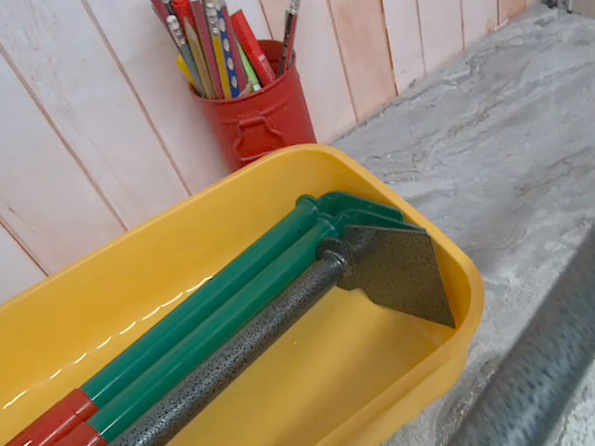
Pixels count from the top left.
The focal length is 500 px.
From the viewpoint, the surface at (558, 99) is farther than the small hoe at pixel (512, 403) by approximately 387 mm.
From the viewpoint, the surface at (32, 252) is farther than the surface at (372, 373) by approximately 138 mm.
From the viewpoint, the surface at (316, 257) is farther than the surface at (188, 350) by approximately 60 mm.
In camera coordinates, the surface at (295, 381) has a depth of 354 mm.
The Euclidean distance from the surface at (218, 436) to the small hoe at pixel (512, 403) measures 266 mm.
